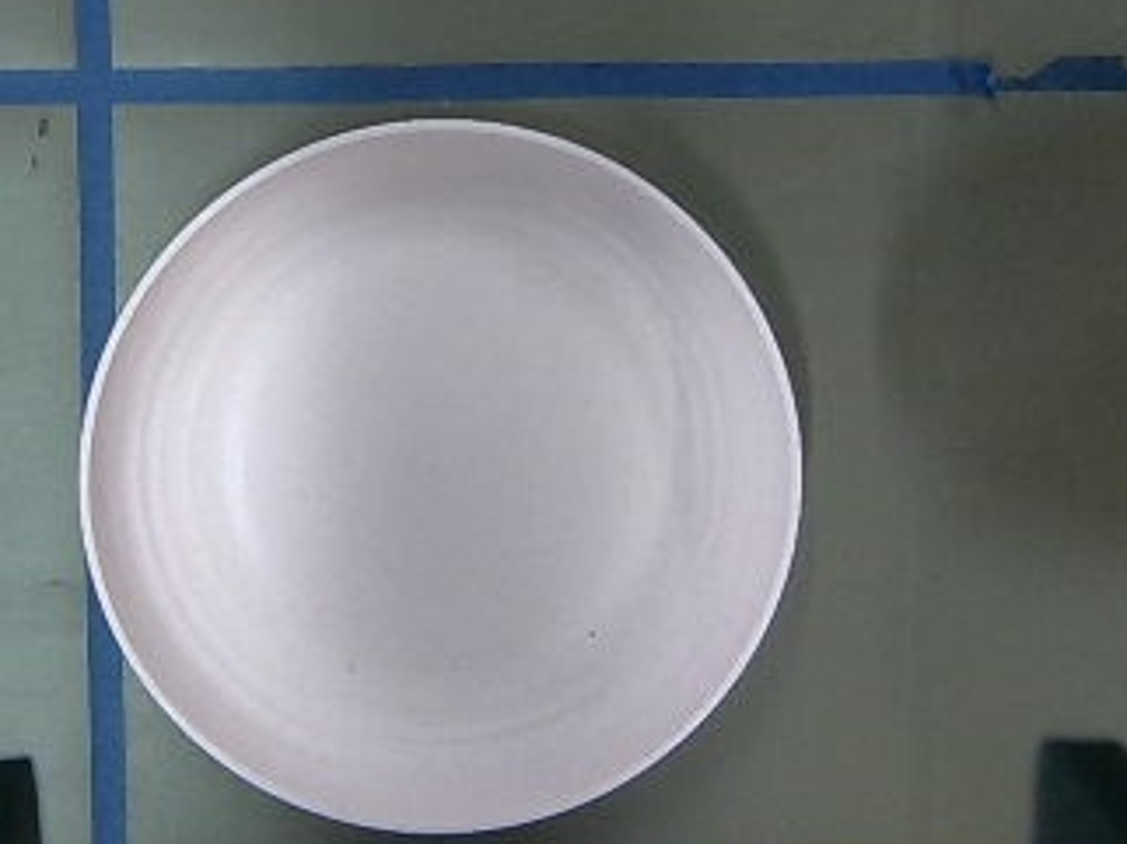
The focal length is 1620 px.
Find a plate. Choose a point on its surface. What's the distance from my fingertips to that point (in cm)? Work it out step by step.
Where the fingertips would meet: pixel (523, 790), depth ~ 16.0 cm
Plate: pixel (442, 471), depth ~ 47.2 cm
Forward = object depth - fingertip depth = 47.2 - 16.0 = 31.2 cm
Right of the fingertips ~ -0.1 cm
Down from the fingertips ~ 2.1 cm
Straight-line distance = sqrt(forward**2 + right**2 + down**2) = sqrt(31.2**2 + (-0.1)**2 + 2.1**2) = 31.3 cm
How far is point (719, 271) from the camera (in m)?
0.446
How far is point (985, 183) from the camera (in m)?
0.474
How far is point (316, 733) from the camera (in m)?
0.467
